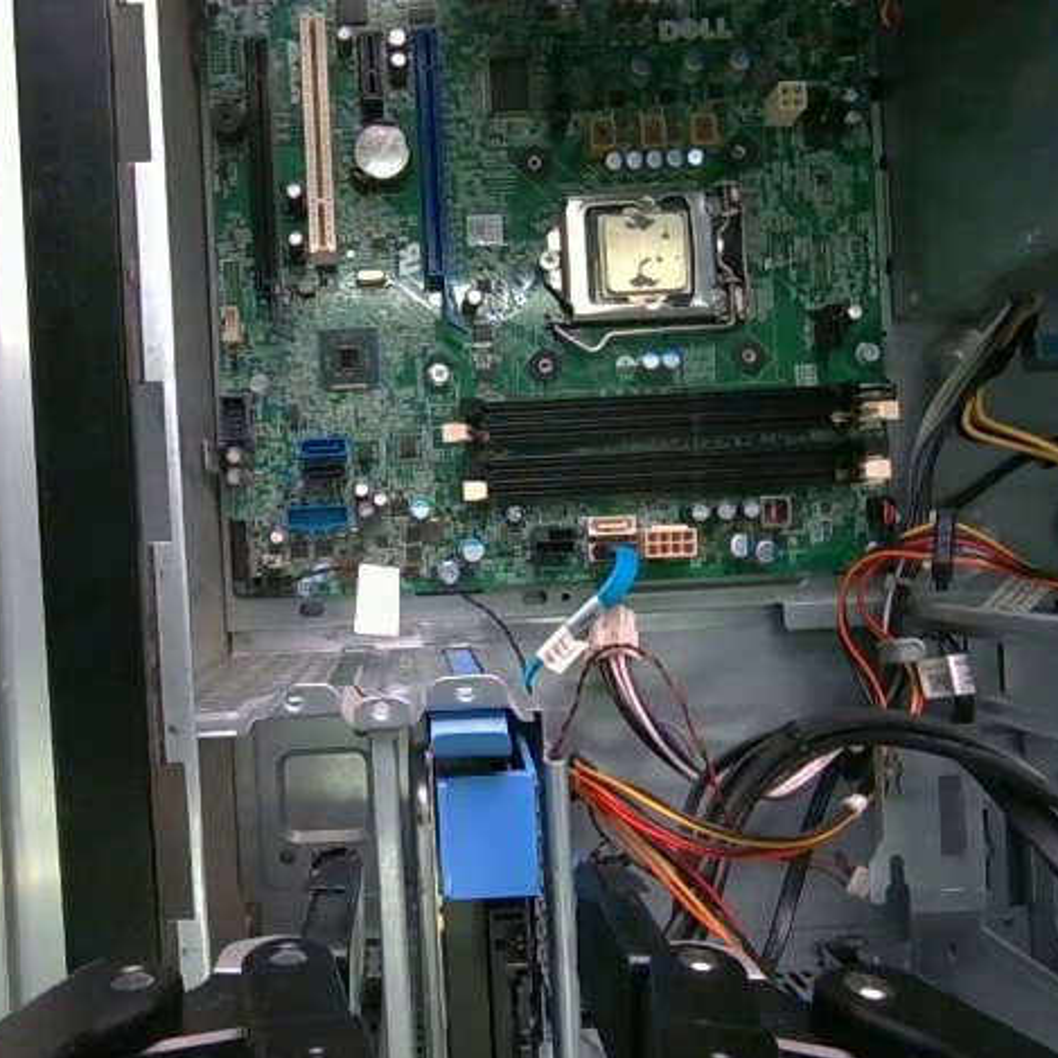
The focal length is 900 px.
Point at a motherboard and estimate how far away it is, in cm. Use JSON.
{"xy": [547, 265], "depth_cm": 32.3}
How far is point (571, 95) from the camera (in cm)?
32.5
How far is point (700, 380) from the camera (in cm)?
32.6
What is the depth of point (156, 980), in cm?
10.1
